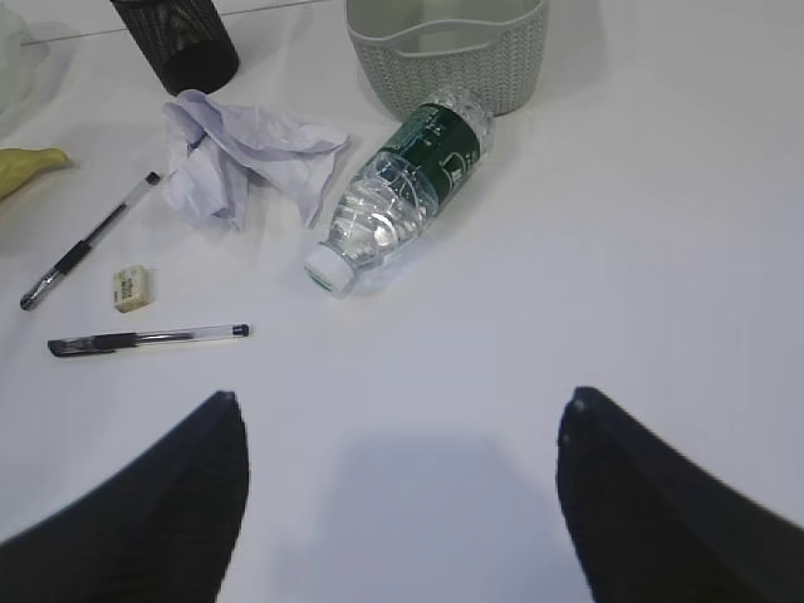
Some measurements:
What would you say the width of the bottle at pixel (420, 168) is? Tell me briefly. About 6.0 centimeters, judging by the image.
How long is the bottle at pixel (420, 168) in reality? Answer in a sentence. I'd guess 17.6 centimeters.
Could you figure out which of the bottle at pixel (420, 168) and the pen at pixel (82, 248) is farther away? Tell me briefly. Probably the pen.
